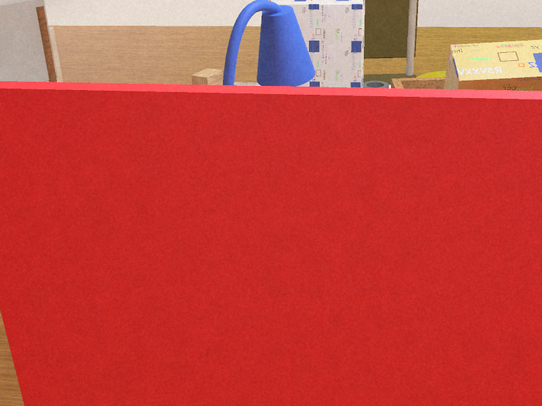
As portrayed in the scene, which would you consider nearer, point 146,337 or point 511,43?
point 146,337

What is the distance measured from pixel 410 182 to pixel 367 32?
89.81 inches

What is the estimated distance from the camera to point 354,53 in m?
1.172

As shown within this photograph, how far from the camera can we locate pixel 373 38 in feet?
9.041

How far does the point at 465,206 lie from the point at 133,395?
391 mm

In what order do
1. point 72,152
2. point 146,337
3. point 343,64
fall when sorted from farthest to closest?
point 343,64 → point 146,337 → point 72,152

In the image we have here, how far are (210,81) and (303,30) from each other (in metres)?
0.199

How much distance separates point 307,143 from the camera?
574 millimetres

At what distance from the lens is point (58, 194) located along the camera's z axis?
0.639 metres

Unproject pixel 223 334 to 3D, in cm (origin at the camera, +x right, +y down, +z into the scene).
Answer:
(-4.5, 12.5, 67.8)

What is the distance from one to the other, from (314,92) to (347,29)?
63.4cm

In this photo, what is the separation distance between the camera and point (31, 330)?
719 mm

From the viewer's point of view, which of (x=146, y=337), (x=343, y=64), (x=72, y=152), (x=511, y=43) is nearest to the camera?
(x=72, y=152)

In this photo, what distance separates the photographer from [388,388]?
0.671 m

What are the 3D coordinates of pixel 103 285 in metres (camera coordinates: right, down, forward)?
(-0.158, 0.078, 0.677)

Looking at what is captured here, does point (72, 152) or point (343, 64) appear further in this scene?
point (343, 64)

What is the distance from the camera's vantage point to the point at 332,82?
3.940ft

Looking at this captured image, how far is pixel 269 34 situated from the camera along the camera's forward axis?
903 millimetres

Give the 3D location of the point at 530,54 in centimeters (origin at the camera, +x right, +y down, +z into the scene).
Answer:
(29.5, -16.9, 81.1)

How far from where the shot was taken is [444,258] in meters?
0.599

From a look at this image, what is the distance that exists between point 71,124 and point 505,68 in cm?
48.0

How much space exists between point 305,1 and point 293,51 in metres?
0.300

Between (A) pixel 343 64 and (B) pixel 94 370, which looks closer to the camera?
(B) pixel 94 370
